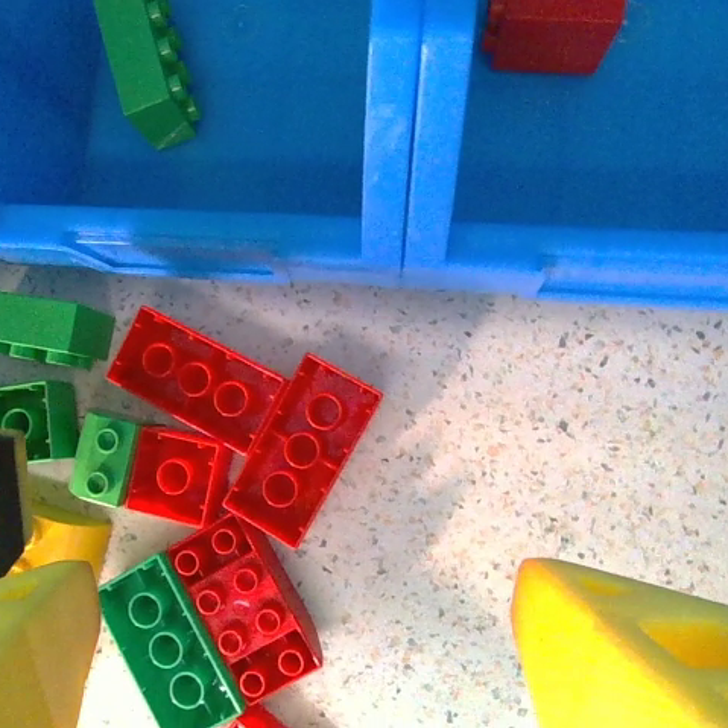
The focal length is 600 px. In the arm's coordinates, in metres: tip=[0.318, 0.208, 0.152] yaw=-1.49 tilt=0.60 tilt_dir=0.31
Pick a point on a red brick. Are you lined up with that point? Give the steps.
Red brick: pixel (552, 31)
Where the gripper would land, going straight down: (359, 504)
Gap right in the image: about 0.073 m
Gap up in the image: about 0.166 m
Image right, in the arm's axes = (cos(yaw), sin(yaw)) = (cos(-1.49), sin(-1.49)) = (0.081, -0.997)
Image up, in the arm's axes = (-sin(yaw), cos(yaw)) = (0.997, 0.081)
Move = gap right * image right + gap up * image up = 0.073 * (0.081, -0.997) + 0.166 * (0.997, 0.081) = (0.171, -0.059) m
New position = tip + move = (0.318, 0.208) + (0.171, -0.059) = (0.489, 0.149) m
Length of the move = sqrt(0.171^2 + (-0.059)^2) = 0.181 m
Lined up (within 0.02 m)? 0.181 >= 0.02, so no
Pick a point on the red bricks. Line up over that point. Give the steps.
Red bricks: pixel (301, 447)
Where the gripper would land, going straight down: (359, 504)
Gap right in the image: about -0.019 m
Gap up in the image: about 0.023 m
Image right, in the arm's axes = (cos(yaw), sin(yaw)) = (cos(-1.49), sin(-1.49)) = (0.081, -0.997)
Image up, in the arm's axes = (-sin(yaw), cos(yaw)) = (0.997, 0.081)
Move = gap right * image right + gap up * image up = -0.019 * (0.081, -0.997) + 0.023 * (0.997, 0.081) = (0.021, 0.021) m
New position = tip + move = (0.318, 0.208) + (0.021, 0.021) = (0.339, 0.229) m
Length of the move = sqrt(0.021^2 + 0.021^2) = 0.030 m
Already lined up (within 0.02 m)? 0.030 >= 0.02, so no
